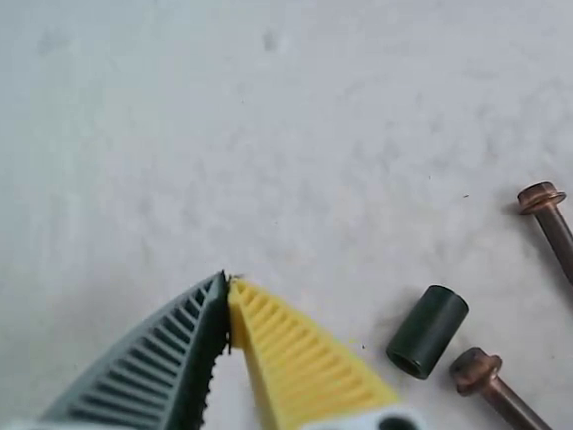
The sleeve — real length? Measure in cm. Roughly is fine. Return JSON.
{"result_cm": 4}
Please tell me the depth of the sleeve as seen from the camera. Measure in cm. Roughly is fine. Return JSON.
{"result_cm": 18}
